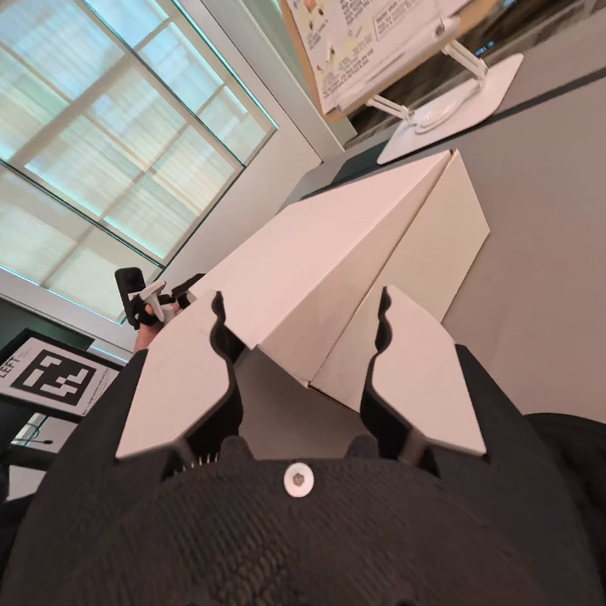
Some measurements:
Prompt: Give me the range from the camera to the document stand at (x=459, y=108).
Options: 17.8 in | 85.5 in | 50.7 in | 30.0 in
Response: 17.8 in

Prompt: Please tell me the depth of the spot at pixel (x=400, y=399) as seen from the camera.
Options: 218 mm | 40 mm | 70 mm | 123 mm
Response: 70 mm

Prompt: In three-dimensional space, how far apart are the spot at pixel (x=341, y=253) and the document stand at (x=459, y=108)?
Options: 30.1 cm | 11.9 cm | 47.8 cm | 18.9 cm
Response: 47.8 cm

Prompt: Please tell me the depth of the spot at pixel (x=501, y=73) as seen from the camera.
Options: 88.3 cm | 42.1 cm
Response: 42.1 cm

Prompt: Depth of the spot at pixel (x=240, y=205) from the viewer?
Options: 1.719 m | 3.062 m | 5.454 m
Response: 3.062 m

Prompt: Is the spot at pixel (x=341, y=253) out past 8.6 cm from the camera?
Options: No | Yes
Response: Yes

